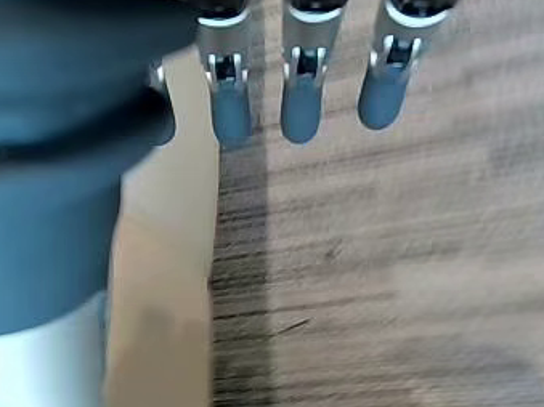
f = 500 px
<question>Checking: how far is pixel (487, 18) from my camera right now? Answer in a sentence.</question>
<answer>From the viewpoint of this photo, pixel (487, 18) is 588 mm away.</answer>
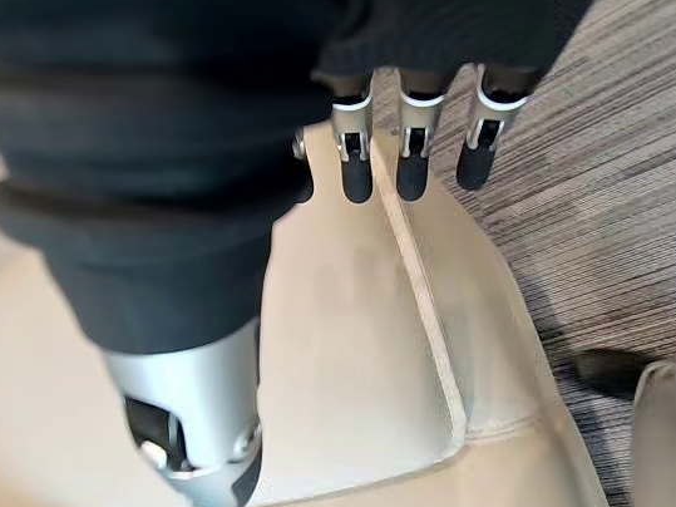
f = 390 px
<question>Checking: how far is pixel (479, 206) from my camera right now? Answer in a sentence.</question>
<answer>From the viewpoint of this photo, pixel (479, 206) is 645 mm away.</answer>
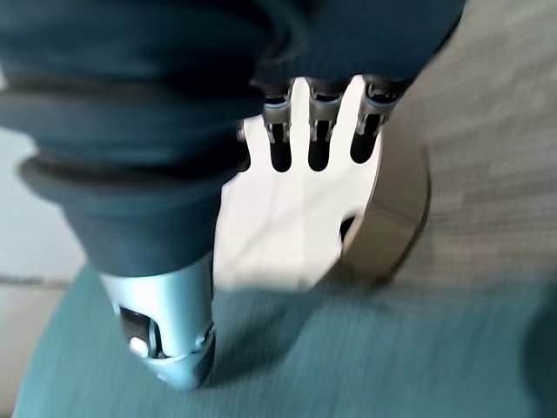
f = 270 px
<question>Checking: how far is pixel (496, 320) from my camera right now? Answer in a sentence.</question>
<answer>From the viewpoint of this photo, pixel (496, 320) is 71 mm away.</answer>
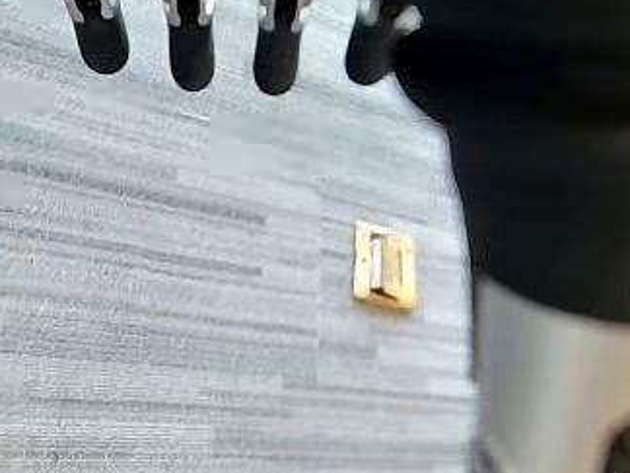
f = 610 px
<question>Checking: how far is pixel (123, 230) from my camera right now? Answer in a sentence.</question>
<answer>From the viewpoint of this photo, pixel (123, 230) is 656 mm away.</answer>
